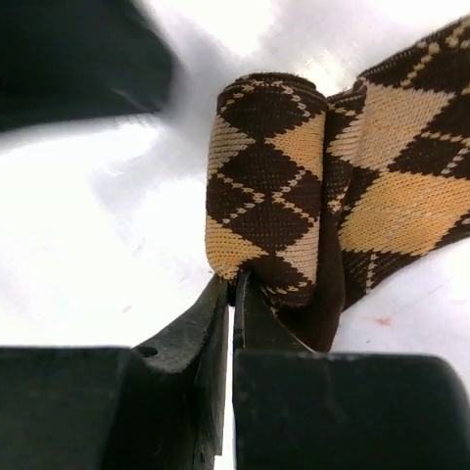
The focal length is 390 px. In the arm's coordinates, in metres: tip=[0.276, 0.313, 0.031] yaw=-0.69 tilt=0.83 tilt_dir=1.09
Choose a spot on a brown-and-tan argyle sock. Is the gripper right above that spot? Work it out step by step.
Brown-and-tan argyle sock: at (333, 191)
Going straight down, the gripper lands at: (248, 271)
Offset right in the image ≈ 0.037 m
Offset up in the image ≈ 0.034 m
Image right, in the arm's axes = (cos(yaw), sin(yaw)) = (cos(-0.69), sin(-0.69)) = (0.771, -0.637)
Image up, in the arm's axes = (-sin(yaw), cos(yaw)) = (0.637, 0.771)
Move = offset right × image right + offset up × image up = 0.037 × (0.771, -0.637) + 0.034 × (0.637, 0.771) = (0.050, 0.003) m
New position = tip + move = (0.276, 0.313) + (0.050, 0.003) = (0.326, 0.316) m
Distance to move = √(0.050² + 0.003²) = 0.050 m
Lined up (within 0.02 m)? 0.050 ≥ 0.02, so no
